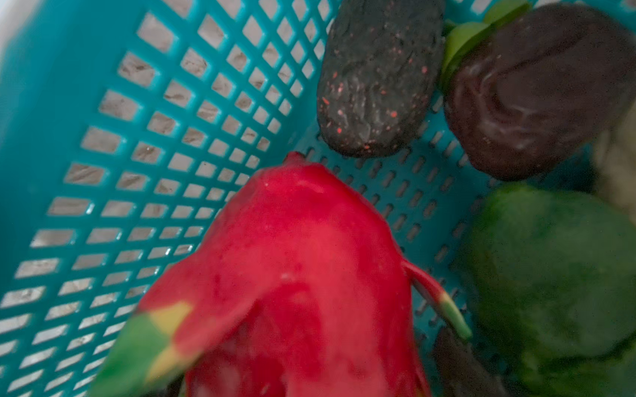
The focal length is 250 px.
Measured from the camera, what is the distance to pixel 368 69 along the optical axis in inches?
3.61

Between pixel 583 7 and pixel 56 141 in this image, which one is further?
pixel 583 7

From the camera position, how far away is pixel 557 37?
0.289 ft

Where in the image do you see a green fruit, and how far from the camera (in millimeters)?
(564, 286), 82 millimeters

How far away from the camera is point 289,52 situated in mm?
111

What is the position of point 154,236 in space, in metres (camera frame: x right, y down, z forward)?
(-0.076, 0.016, 0.114)

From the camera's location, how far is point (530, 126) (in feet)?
0.294

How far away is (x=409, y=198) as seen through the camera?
14.0 cm

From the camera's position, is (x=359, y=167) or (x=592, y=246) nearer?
(x=592, y=246)

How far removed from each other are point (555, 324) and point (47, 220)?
164 millimetres

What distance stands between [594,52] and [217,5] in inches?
4.90

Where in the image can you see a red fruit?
(300,266)

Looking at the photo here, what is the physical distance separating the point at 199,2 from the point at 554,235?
0.434ft

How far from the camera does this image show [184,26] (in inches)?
2.88

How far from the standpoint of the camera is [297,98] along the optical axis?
13.3 cm

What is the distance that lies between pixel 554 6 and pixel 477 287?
99 millimetres

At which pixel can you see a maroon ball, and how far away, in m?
(541, 92), 0.088 m

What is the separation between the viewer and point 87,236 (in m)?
0.090

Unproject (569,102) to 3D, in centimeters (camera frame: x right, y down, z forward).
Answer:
(8.5, -3.0, 8.6)

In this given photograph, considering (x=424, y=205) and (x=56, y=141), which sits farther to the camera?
(x=424, y=205)
